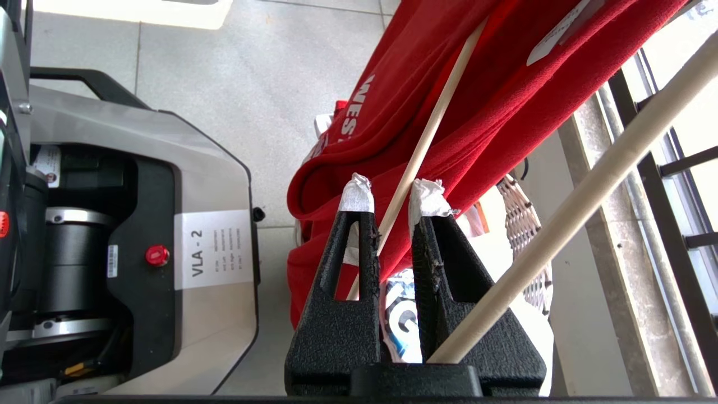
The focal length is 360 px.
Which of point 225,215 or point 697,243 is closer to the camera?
point 225,215

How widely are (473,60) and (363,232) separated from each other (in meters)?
0.074

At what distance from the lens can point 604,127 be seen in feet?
2.387

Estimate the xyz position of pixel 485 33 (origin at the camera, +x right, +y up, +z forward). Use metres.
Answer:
(0.043, 0.059, 0.126)

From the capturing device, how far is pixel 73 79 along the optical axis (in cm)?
54.7

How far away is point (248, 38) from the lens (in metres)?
0.903

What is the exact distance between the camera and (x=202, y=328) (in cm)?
46.5

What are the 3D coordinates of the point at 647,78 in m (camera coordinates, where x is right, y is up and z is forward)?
(0.550, 0.241, 0.701)

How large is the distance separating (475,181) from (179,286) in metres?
0.444

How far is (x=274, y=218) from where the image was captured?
0.787 meters

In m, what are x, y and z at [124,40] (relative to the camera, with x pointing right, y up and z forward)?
(-0.541, 0.371, 0.821)

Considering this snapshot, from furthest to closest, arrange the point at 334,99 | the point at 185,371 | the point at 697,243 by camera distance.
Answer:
the point at 334,99 > the point at 697,243 > the point at 185,371

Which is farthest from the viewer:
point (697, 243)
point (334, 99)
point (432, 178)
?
point (334, 99)

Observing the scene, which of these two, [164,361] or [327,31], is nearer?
[164,361]

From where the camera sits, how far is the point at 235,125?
82.7 centimetres

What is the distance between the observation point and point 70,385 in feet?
1.606

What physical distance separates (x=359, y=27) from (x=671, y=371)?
1.005 metres

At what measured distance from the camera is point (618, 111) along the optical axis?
28.09 inches

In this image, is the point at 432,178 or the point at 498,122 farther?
the point at 432,178

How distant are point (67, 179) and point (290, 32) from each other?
638 millimetres

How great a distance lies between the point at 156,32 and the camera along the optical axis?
0.847 m

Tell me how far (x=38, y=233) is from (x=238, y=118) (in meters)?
0.506

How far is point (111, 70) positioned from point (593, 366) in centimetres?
116.6
